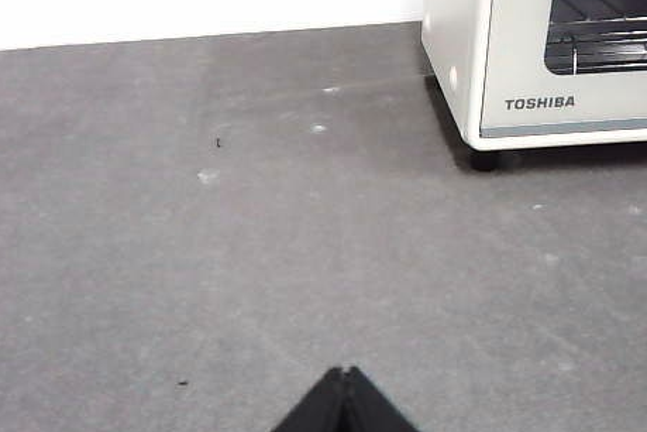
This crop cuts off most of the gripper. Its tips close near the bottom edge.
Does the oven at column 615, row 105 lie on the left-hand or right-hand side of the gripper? Going by the photo, right.
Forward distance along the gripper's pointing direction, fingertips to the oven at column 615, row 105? 28.5 cm ahead.
